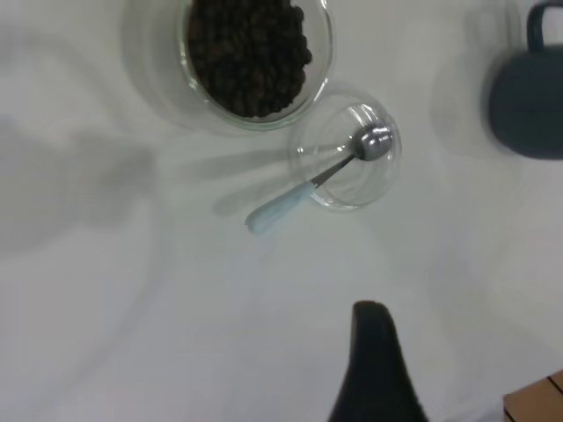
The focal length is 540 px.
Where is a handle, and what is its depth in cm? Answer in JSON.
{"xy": [260, 220], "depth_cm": 38.1}
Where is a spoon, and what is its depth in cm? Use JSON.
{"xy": [370, 144], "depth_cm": 41.4}
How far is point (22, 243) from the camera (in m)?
0.322
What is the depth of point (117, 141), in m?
0.333
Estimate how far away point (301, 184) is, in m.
0.394
